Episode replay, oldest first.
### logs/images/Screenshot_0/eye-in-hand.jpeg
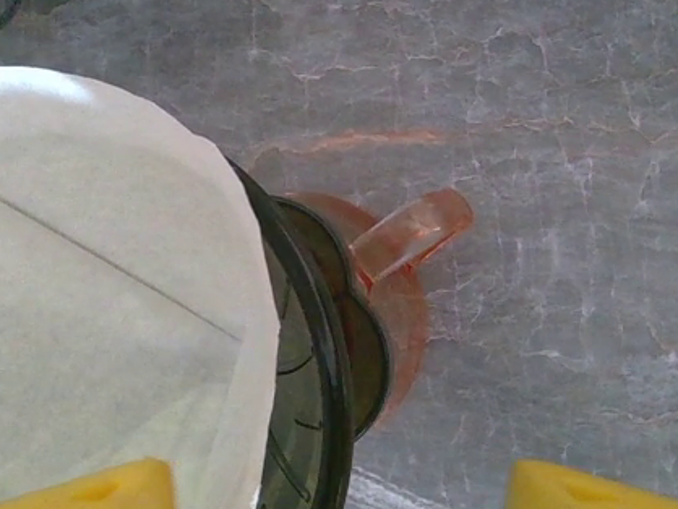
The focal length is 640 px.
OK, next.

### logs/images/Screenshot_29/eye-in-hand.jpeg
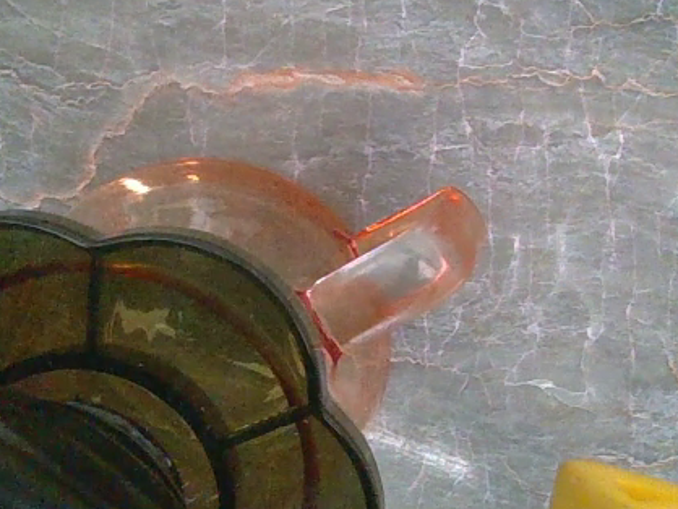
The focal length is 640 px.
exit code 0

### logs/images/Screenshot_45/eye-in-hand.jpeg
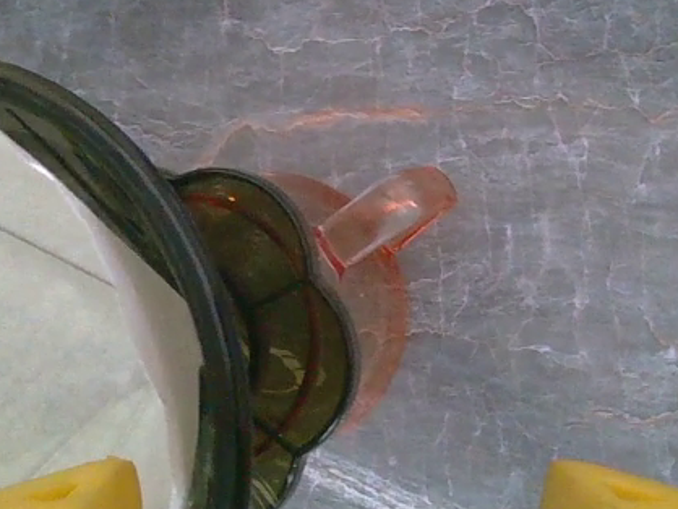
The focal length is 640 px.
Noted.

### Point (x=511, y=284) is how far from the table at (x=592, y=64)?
0.085 m

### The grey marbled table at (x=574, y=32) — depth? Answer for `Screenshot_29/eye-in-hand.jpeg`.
0.175 m

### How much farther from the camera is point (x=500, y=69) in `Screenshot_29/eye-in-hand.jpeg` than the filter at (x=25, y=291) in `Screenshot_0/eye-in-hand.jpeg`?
0.071 m

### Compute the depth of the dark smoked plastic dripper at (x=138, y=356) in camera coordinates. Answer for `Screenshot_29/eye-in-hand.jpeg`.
0.099 m

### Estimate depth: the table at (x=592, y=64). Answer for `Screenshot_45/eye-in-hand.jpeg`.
0.227 m

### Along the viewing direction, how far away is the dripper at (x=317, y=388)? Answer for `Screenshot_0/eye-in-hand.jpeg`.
0.104 m

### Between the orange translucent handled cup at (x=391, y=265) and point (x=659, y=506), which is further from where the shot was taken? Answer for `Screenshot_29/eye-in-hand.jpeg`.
the orange translucent handled cup at (x=391, y=265)

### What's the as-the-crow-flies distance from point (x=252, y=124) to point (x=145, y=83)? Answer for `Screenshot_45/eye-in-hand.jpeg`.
0.051 m

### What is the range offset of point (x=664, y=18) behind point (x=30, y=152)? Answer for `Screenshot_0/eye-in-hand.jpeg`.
0.139 m

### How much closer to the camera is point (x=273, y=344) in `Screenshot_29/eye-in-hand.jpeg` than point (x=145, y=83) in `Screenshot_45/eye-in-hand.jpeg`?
0.164 m

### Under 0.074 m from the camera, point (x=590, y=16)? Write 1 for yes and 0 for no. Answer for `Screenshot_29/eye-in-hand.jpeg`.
0

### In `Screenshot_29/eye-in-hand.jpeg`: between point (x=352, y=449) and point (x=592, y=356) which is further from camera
point (x=592, y=356)

